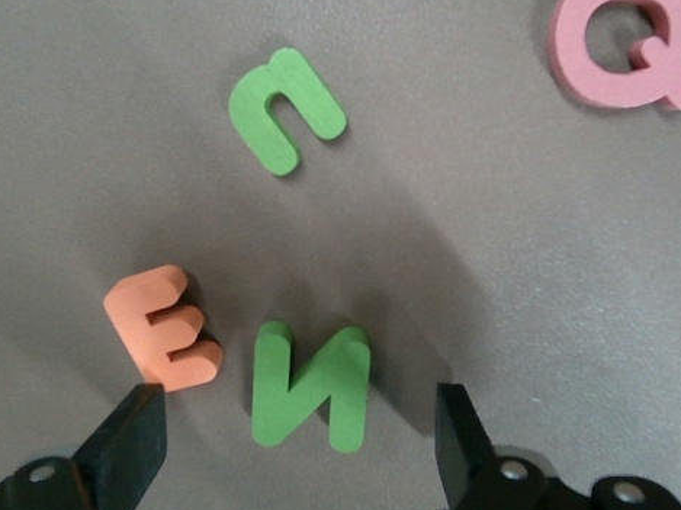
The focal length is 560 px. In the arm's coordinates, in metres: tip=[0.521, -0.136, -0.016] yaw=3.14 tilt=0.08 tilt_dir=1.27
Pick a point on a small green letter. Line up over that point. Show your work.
Small green letter: at (336, 375)
Going straight down, the gripper lands at: (300, 423)
Gap right in the image ≈ 0.011 m
Gap up in the image ≈ 0.023 m
Image right, in the arm's axes = (cos(yaw), sin(yaw)) = (cos(3.14), sin(3.14)) = (-1.000, 0.002)
Image up, in the arm's axes = (-sin(yaw), cos(yaw)) = (-0.002, -1.000)
Move = gap right × image right + gap up × image up = 0.011 × (-1.000, 0.002) + 0.023 × (-0.002, -1.000) = (-0.011, -0.023) m
Target = tip + move = (0.521, -0.136) + (-0.011, -0.023) = (0.510, -0.159) m
Distance to move = √((-0.011)² + (-0.023)²) = 0.025 m
Lined up already (within 0.02 m)? 0.025 ≥ 0.02, so no
